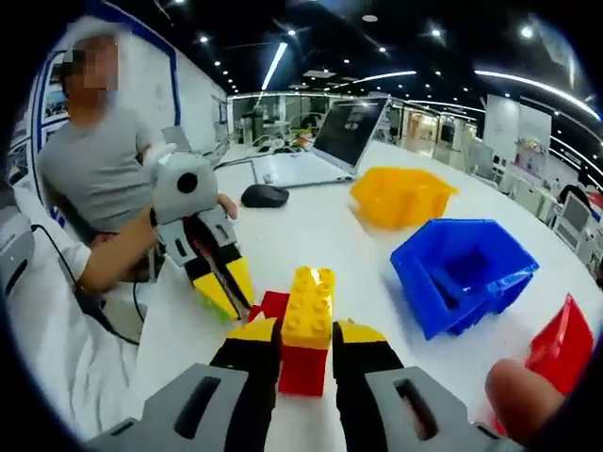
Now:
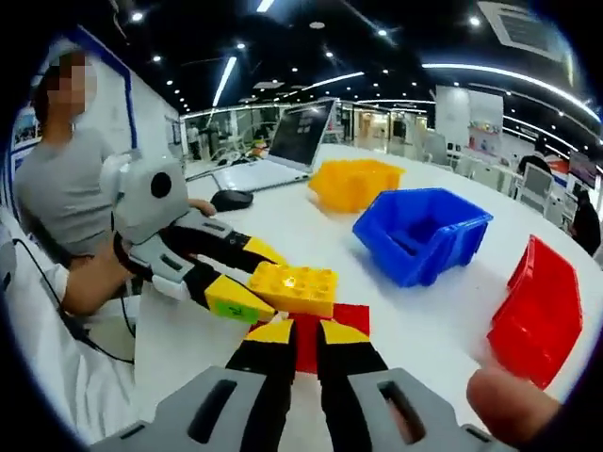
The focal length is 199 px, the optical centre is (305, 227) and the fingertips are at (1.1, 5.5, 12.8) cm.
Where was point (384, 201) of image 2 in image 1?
[431, 230]
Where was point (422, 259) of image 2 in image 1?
[461, 316]
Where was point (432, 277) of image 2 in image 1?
[464, 329]
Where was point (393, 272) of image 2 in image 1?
[424, 322]
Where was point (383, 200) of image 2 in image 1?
[431, 229]
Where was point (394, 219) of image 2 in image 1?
[437, 252]
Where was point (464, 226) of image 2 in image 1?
[511, 280]
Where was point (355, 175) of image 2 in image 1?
[403, 188]
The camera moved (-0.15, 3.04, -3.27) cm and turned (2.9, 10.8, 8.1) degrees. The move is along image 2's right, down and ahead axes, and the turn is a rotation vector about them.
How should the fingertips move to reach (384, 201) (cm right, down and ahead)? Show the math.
In image 1: (431, 230)
Lens distortion: noticeable, but triangulation still works here
With the camera's turn undone = (431, 230) rotated by (-2.9, -10.8, -8.1) degrees = (384, 226)
Disparity in y = 226 - 201 = 25 px
Pixels from centre = 226 - 227 = -1 px
Depth = (focal length × move down - pixels from centre × move ahead) / disparity = (199 × 3.04 - (-1) × (-3.27)) / 25 = (604.96 - 3.27) / 25 = 601.69 / 25 = 24.1 cm
Right of the camera ≈ 10.2 cm
Down from the camera ≈ -3.4 cm
From the fingertips = (right, down, depth) - fingertips = (10.2, -3.4, 24.1) - (1.1, 5.5, 12.8) = (9.1, -8.9, 11.3) cm
Between the fingers? no
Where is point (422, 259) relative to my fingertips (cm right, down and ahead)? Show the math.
In image 1: (461, 316)
Lens distortion: too large to triangulate
Depth ≈ 16.2 cm
Right of the camera ≈ 11.0 cm
Down from the camera ≈ 3.0 cm
From the fingertips = (right, down, depth) - fingertips = (11.0, 3.0, 16.2) - (1.1, 5.5, 12.8) = (9.9, -2.5, 3.4) cm
Between the fingers? no
